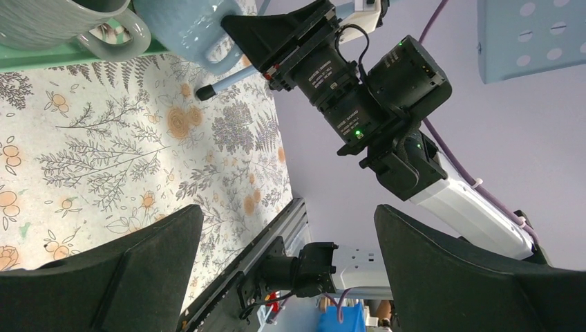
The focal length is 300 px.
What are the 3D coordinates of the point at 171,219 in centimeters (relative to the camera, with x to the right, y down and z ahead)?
(-4.8, 2.0, 11.6)

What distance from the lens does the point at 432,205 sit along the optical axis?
1.177ft

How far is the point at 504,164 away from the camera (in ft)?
2.239

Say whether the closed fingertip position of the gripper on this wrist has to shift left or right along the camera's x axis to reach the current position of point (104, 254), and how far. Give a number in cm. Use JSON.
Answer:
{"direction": "left", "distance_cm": 5.0}

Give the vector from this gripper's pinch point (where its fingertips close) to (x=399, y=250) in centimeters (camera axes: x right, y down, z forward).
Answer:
(4.3, 1.3, -3.4)

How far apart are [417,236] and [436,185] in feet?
0.871

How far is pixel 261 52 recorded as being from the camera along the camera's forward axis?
31.2cm

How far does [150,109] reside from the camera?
0.365m

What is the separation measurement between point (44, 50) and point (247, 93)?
385mm

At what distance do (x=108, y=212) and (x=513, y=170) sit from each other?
31.28 inches

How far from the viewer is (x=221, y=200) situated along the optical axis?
0.486m

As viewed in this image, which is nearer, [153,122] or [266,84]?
[153,122]

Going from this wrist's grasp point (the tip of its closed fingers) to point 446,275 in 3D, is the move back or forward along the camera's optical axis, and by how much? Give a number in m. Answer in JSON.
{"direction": "back", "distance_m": 0.068}

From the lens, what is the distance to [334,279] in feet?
1.657

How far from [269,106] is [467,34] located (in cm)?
45.9

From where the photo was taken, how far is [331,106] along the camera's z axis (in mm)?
305

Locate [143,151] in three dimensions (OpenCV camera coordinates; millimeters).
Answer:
(-177, -21, 346)

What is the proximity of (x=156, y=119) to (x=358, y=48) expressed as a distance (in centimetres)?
51.8

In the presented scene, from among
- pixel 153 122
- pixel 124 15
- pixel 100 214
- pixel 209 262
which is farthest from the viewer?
pixel 209 262

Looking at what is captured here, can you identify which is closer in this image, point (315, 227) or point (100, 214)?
point (100, 214)

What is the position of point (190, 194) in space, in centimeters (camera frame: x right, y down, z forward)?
(-14.6, 3.5, 41.5)

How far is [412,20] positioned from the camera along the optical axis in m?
0.657

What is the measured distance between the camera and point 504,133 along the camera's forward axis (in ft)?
2.178

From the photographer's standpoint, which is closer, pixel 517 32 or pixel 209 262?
pixel 209 262

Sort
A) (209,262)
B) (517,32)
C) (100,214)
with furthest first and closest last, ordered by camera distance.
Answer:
1. (517,32)
2. (209,262)
3. (100,214)

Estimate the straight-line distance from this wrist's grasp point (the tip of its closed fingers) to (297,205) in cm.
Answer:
67.4

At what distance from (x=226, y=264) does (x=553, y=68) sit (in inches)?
25.91
